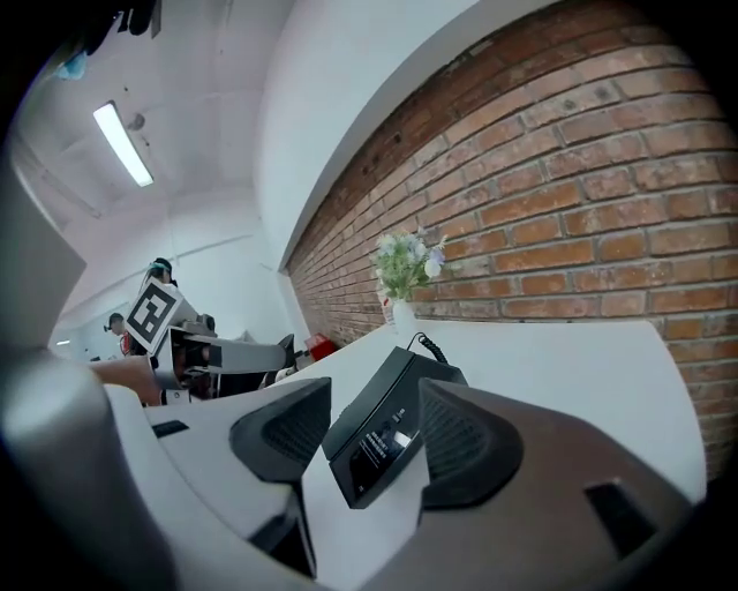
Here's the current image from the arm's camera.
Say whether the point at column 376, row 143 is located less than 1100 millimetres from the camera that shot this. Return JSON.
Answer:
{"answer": true}
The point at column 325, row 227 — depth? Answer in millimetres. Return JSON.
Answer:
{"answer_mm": 1064}
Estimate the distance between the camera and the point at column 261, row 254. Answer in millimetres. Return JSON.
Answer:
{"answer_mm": 2492}
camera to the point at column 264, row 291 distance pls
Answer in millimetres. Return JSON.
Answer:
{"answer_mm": 2501}
